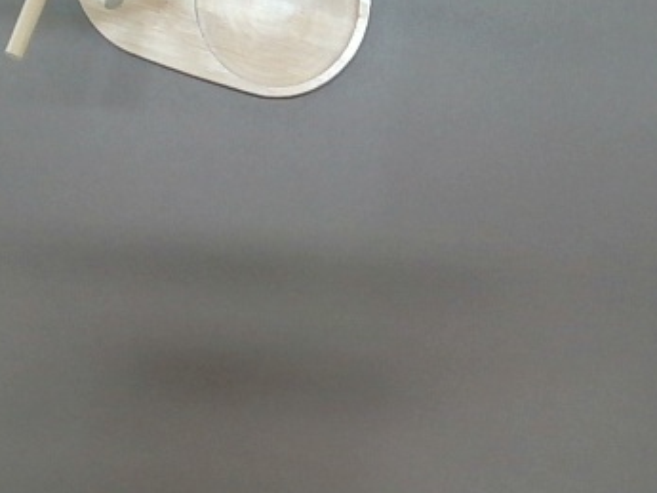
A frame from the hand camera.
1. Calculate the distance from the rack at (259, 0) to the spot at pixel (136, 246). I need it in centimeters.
about 21 cm
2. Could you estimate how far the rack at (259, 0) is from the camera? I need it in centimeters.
about 55 cm
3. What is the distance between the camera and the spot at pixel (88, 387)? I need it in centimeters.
about 59 cm
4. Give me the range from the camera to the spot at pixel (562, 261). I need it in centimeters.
about 60 cm
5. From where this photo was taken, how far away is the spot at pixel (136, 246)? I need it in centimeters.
about 57 cm
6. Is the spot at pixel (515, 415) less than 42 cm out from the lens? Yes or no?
no
